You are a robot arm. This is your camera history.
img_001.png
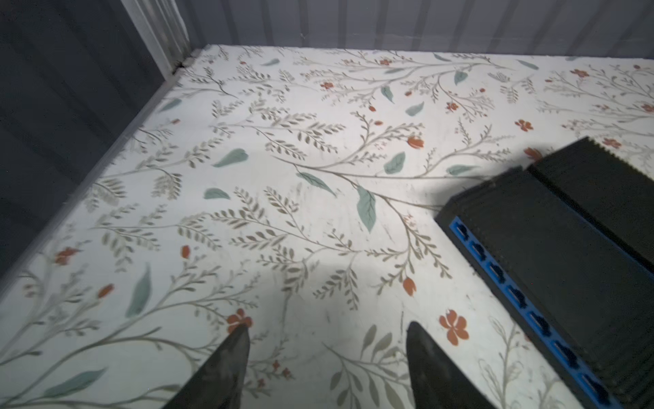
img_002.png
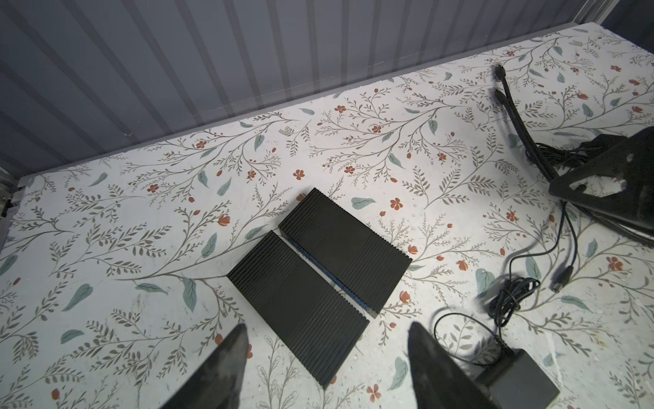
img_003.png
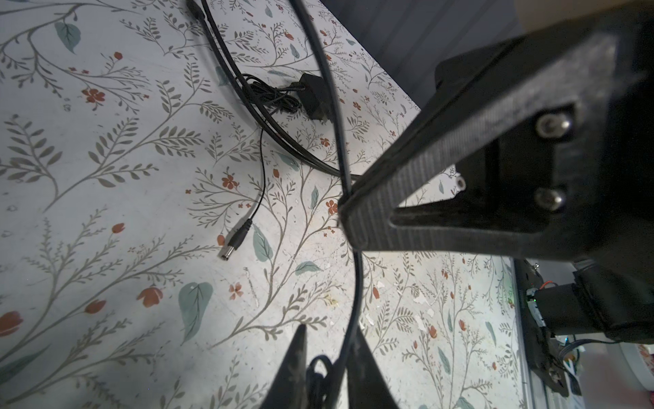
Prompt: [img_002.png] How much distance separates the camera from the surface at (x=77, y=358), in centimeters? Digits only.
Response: 23.5

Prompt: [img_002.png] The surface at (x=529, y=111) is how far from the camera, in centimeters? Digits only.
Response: 37.8

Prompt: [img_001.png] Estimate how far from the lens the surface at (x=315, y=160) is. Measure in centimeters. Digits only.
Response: 21.1

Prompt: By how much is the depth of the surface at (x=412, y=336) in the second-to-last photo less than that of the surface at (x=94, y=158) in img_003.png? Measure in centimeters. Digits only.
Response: 6.8

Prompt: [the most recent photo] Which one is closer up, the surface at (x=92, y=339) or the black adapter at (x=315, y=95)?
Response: surface at (x=92, y=339)

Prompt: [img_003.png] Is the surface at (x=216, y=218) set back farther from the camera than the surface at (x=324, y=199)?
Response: No.

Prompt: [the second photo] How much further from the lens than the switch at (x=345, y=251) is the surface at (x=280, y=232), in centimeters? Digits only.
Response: 4.2

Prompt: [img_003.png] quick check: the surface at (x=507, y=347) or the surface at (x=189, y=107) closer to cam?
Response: surface at (x=189, y=107)

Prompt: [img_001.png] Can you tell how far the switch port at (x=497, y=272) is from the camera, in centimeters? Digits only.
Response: 13.6

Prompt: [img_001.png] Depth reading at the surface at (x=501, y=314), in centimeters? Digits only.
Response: 13.7

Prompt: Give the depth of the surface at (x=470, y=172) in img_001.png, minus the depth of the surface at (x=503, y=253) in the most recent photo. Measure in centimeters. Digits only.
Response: 12.0

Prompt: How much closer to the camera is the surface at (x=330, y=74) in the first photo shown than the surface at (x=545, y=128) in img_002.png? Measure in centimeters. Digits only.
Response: 6.9

